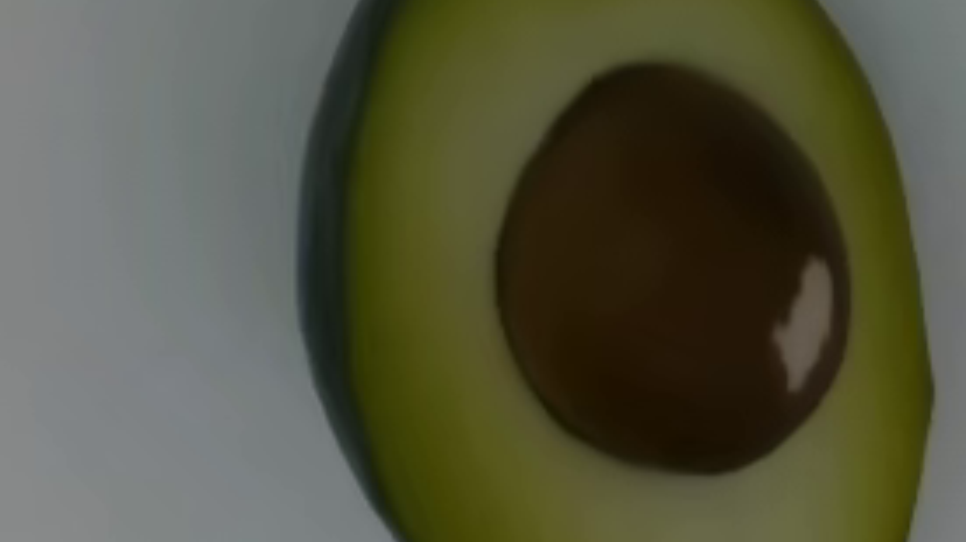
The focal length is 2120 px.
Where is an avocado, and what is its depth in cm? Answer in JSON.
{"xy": [624, 309], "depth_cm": 19.6}
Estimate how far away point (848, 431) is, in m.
0.210
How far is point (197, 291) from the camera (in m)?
0.236
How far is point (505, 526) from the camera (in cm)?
19.8
